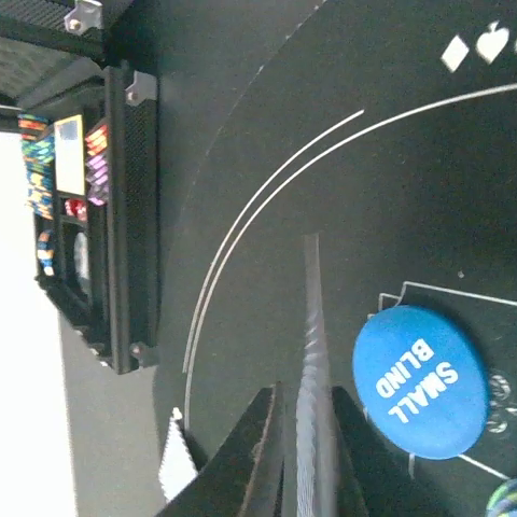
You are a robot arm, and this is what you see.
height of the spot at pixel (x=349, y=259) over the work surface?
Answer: Approx. 0.000 metres.
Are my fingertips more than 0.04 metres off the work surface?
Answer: Yes.
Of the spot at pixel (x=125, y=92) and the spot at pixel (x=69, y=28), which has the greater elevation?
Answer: The spot at pixel (x=69, y=28).
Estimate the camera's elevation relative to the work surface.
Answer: Approx. 0.116 metres.
